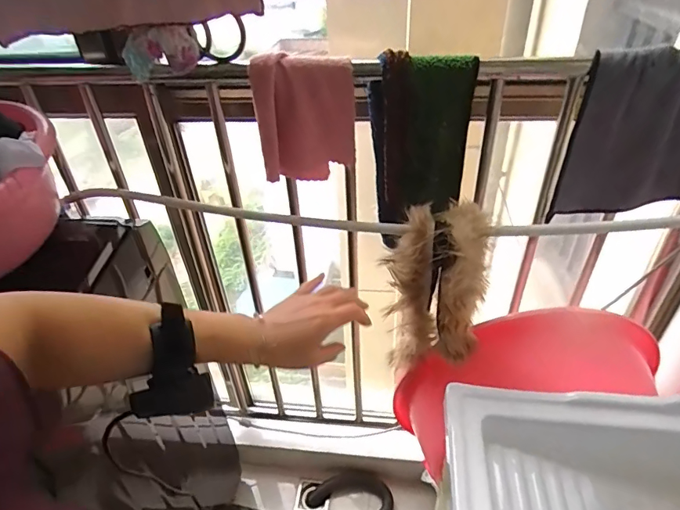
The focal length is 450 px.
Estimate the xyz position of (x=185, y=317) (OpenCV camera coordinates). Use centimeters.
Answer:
(-15.0, 6.0, 44.0)

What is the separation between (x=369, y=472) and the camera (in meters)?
1.363

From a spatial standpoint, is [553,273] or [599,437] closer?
[599,437]

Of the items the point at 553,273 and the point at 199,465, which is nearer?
the point at 199,465

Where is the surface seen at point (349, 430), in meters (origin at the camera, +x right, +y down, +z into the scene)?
(0.026, 0.513, 1.322)

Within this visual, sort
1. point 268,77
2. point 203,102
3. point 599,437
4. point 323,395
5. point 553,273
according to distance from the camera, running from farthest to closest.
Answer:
point 553,273, point 323,395, point 203,102, point 268,77, point 599,437

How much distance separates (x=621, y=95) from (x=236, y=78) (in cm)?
62.4

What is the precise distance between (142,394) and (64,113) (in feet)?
2.516

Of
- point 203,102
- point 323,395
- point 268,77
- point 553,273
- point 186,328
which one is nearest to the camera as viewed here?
point 186,328

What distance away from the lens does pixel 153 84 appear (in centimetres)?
82.8

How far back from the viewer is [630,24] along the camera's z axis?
1508mm

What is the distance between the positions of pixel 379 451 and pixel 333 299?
3.122ft

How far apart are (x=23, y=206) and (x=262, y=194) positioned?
148.0 cm

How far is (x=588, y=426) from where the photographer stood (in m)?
0.649

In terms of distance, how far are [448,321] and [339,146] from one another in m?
0.365

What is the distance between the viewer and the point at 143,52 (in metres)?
0.757

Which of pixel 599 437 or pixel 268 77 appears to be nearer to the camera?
pixel 599 437

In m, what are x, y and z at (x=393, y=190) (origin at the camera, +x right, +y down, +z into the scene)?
(0.102, -0.123, 0.859)

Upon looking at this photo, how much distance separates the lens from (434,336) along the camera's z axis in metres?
0.842

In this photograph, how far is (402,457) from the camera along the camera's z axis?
1.294m

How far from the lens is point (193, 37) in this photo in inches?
31.02

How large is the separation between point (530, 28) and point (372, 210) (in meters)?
2.125

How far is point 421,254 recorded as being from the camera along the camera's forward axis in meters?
0.706
